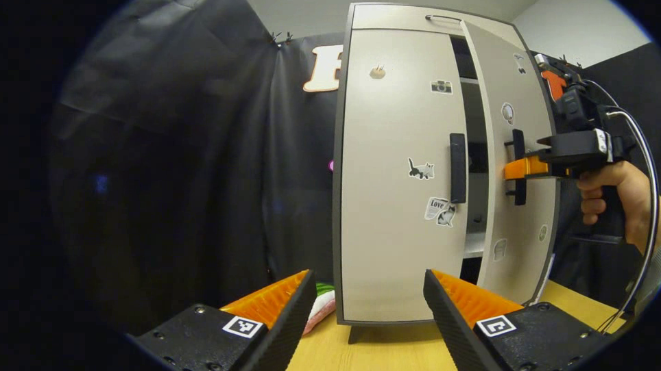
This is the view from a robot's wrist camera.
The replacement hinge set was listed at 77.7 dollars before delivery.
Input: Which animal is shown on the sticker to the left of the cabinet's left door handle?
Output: Cat
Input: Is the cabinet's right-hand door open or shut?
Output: Partly open
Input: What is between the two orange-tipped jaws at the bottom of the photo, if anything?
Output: Those jaws are not holding anything.
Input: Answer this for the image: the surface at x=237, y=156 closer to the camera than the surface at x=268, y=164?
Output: Yes
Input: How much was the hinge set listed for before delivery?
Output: The hinge set was listed at 77.7 dollars.
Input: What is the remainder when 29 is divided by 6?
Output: Five
